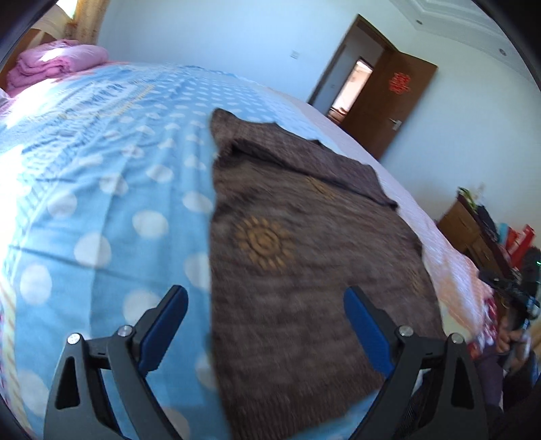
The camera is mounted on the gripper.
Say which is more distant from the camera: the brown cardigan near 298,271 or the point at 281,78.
The point at 281,78 sits farther back.

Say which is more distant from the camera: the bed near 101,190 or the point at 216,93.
The point at 216,93 sits farther back.

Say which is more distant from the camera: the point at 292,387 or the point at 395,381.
The point at 292,387 sits farther back.

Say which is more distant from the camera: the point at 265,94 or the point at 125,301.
The point at 265,94 sits farther back.

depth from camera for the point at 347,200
About 31.5 cm from the camera.

